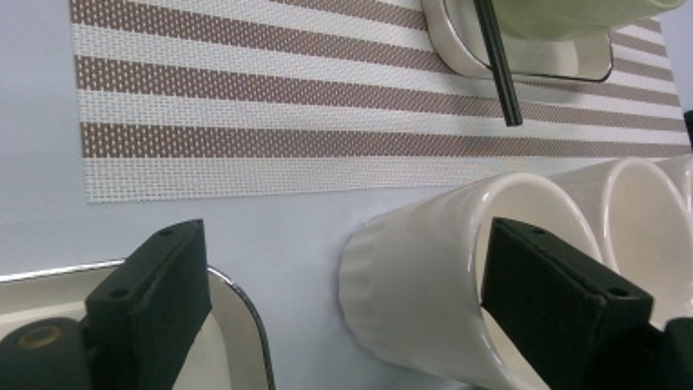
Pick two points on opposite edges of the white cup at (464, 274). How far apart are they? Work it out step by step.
Actual size ≈ 6.1 cm
Endpoints: (434, 373), (495, 179)
Size in pixels = √((495 − 434)² + (373 − 179)²) = 203 px
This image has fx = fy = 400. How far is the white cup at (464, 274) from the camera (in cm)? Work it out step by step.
Depth = focal length × actual size ÷ size in pixels = 400 × 6.1 ÷ 203 = 12.0 cm
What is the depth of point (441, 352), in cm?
11.0
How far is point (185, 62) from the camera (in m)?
0.143
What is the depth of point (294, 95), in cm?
16.1
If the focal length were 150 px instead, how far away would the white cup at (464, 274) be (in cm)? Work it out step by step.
Depth = focal length × actual size ÷ size in pixels = 150 × 6.1 ÷ 203 = 4.5 cm
